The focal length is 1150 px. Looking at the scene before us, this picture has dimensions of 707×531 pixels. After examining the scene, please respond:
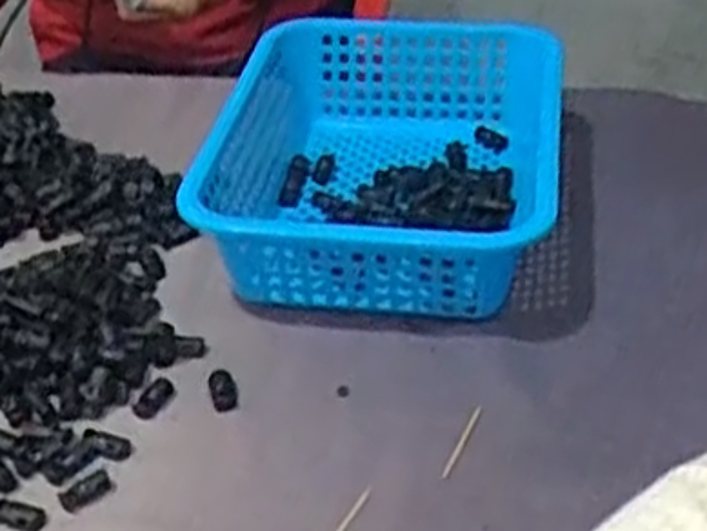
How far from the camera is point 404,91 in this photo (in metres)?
0.911

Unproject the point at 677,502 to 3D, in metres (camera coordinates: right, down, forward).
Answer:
(0.083, 0.061, 0.294)

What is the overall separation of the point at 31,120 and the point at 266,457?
39.5 cm

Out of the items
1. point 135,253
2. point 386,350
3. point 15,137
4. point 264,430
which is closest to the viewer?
point 264,430

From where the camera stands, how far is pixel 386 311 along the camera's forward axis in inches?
27.84

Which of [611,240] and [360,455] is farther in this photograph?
[611,240]

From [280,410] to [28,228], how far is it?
0.258m

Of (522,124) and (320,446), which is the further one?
(522,124)

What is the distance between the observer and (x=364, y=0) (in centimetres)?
127.6

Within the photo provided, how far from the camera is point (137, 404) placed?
0.651 metres

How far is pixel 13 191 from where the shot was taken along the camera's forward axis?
809 millimetres

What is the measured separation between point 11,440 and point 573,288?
0.344m

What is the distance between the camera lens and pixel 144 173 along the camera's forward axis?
82.4 centimetres

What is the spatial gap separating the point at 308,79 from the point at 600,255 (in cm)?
28.8

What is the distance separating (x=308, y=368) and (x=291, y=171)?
0.672 feet

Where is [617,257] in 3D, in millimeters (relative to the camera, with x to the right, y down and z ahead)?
(166, -5, 730)

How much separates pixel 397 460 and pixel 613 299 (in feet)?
0.642

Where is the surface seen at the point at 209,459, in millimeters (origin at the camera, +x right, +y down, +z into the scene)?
(-77, 104, 612)

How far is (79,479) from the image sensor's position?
597mm

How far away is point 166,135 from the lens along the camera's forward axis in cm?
103.4

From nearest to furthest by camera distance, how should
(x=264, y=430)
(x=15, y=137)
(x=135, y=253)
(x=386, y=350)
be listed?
(x=264, y=430) < (x=386, y=350) < (x=135, y=253) < (x=15, y=137)

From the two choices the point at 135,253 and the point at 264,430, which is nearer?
the point at 264,430

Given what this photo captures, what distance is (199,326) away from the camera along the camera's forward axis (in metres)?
0.700
